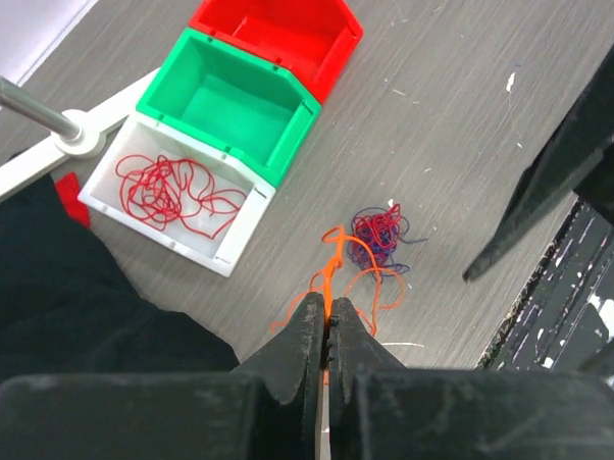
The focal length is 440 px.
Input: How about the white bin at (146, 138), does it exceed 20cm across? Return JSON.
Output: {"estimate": false}
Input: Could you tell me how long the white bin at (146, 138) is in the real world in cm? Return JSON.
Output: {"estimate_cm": 18.5}
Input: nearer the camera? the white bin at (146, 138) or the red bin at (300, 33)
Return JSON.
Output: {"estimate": "white bin"}
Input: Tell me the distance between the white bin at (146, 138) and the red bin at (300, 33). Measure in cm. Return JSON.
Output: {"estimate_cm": 25.7}
